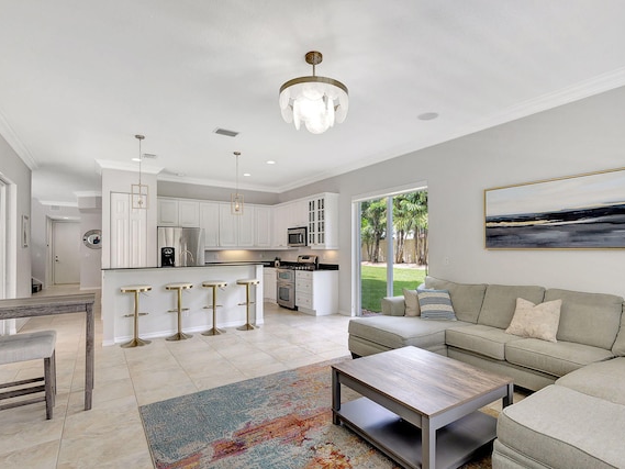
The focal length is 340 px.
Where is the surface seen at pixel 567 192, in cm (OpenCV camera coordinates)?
(248, -41, 326)

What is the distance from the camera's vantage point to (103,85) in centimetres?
317

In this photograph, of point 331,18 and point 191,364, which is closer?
point 331,18

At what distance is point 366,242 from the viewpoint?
615 cm

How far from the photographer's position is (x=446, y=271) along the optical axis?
442 cm

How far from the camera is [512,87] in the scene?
3.17 metres

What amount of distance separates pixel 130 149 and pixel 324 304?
4074 mm

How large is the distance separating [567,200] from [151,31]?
12.6 ft

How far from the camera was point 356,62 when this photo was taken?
2721mm

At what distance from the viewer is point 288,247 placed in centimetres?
777

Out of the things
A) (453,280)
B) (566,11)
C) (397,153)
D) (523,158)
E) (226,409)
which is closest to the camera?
(566,11)

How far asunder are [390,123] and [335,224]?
8.90ft

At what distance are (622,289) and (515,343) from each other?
107 cm

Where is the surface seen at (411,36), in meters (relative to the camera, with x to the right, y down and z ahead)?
(0.70, -1.40, 2.40)

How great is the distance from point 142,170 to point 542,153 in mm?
6065

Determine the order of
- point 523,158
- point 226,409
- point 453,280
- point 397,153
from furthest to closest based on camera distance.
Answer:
point 397,153
point 453,280
point 523,158
point 226,409

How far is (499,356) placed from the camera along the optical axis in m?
2.92

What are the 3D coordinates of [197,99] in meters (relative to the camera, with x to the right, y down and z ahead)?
(-1.15, -1.36, 3.48)

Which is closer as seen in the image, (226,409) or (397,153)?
(226,409)

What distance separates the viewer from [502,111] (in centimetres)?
369

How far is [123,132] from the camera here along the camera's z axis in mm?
4444

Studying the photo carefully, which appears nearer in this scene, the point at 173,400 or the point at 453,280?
the point at 173,400

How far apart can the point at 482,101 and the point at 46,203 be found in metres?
12.2
